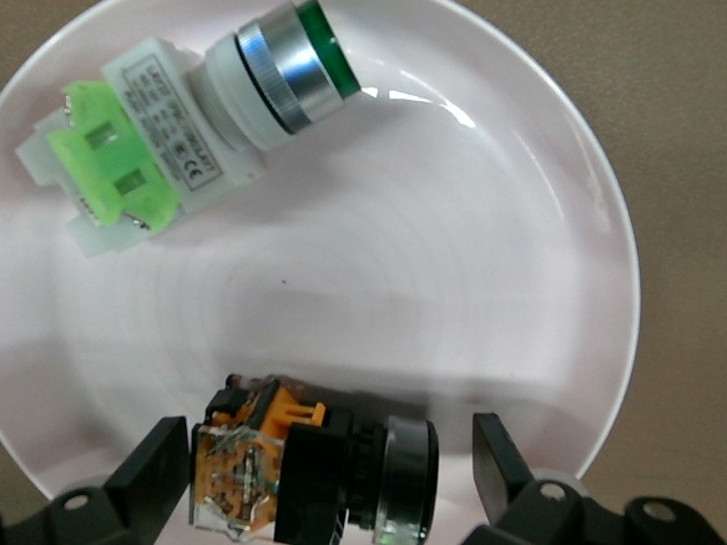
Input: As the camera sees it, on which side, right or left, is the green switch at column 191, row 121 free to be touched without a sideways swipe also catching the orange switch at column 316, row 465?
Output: Left.
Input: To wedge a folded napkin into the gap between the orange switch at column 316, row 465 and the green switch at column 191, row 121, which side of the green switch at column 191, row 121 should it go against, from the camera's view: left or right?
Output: Right.
